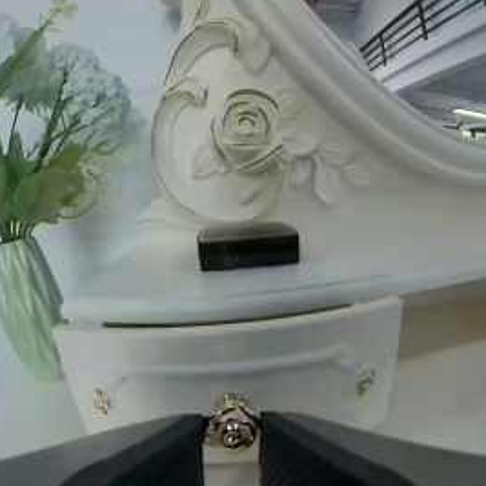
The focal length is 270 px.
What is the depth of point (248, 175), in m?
0.234
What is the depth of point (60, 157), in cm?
15.9
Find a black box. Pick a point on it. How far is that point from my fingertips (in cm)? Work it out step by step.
Where the fingertips would meet: at (247, 402), depth ≈ 11.0 cm
Black box: at (248, 244), depth ≈ 16.2 cm
Forward = object depth - fingertip depth = 16.2 - 11.0 = 5.2 cm
Right of the fingertips ≈ 0.4 cm
Down from the fingertips ≈ -7.3 cm
Straight-line distance = √(forward² + right² + down²) = √(5.2² + 0.4² + (-7.3)²) = 9.0 cm
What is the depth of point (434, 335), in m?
0.222
